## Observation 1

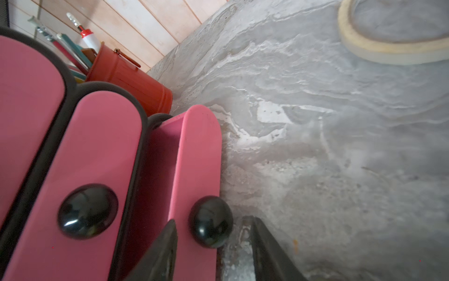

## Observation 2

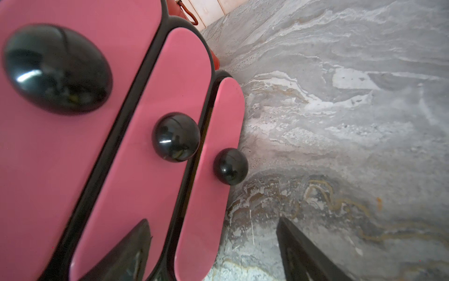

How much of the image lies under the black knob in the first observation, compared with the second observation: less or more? less
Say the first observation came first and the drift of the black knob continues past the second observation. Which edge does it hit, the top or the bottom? the top
